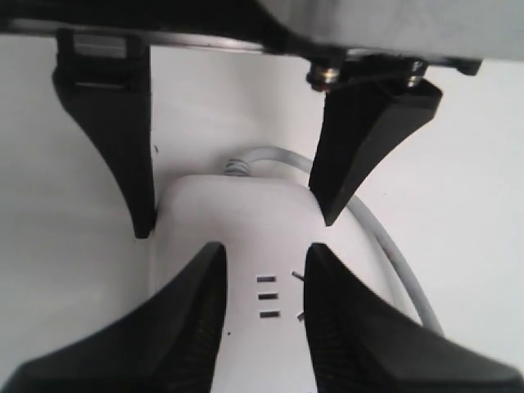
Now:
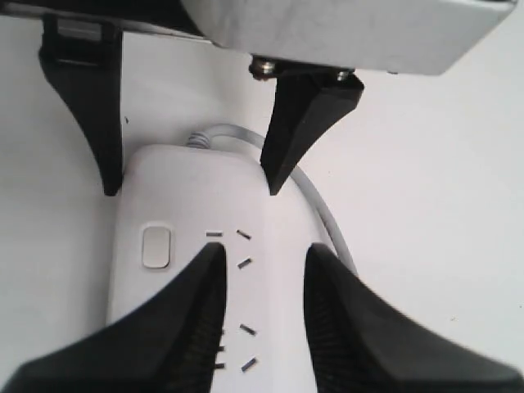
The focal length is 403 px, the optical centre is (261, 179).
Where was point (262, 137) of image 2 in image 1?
[307, 158]
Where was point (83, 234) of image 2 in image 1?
[111, 284]
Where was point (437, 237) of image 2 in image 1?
[519, 263]
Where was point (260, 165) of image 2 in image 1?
[310, 191]
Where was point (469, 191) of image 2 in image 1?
out of view
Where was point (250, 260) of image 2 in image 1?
hidden
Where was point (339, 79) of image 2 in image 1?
[410, 84]
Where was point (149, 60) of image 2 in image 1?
[177, 82]
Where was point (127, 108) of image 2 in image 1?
[156, 135]
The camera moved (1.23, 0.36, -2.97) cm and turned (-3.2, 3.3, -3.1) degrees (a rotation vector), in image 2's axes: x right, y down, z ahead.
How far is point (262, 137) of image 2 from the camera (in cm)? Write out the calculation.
Same point in image 1: (307, 158)
Lens distortion: small
Corrected for the turn = (307, 158) rotated by (3.2, -3.3, 3.1) degrees = (285, 137)
Disparity in x = 285 - 262 = 23 px
Pixels from centre = 285 - 261 = 24 px
Depth = (focal length * move right - pixels from centre * move ahead) / disparity = (403 * 1.23 - 24 * (-2.97)) / 23 = (495.69 - (-71.28)) / 23 = 566.97 / 23 = 24.7 cm
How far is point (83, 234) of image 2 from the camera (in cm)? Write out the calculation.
Same point in image 1: (111, 284)
Lens distortion: small
Corrected for the turn = (111, 284) rotated by (3.2, -3.3, 3.1) degrees = (81, 254)
Disparity in y = 254 - 234 = 20 px
Pixels from centre = 254 - 179 = 75 px
Depth = (focal length * move down - pixels from centre * move ahead) / disparity = (403 * 0.36 - 75 * (-2.97)) / 20 = (145.08 - (-222.75)) / 20 = 367.83 / 20 = 18.4 cm
